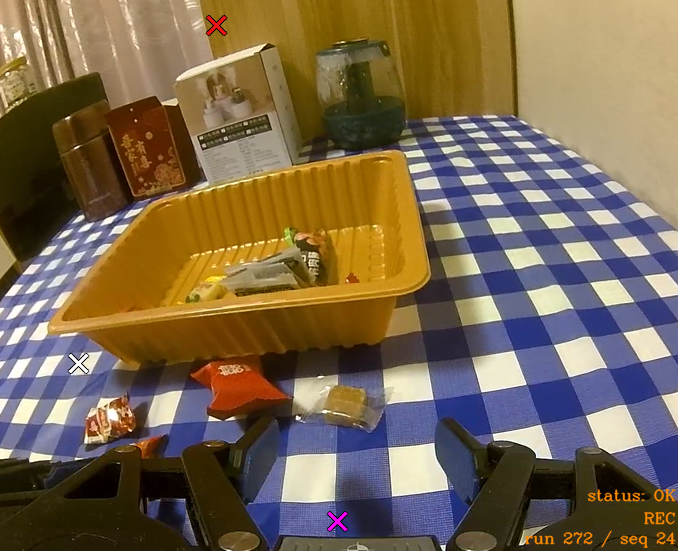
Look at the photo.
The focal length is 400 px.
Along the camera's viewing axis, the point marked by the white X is 30.5 centimetres out.
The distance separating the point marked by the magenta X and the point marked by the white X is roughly 27.8 centimetres.
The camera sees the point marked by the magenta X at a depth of 16.3 centimetres.
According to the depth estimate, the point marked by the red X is 55.7 centimetres from the camera.
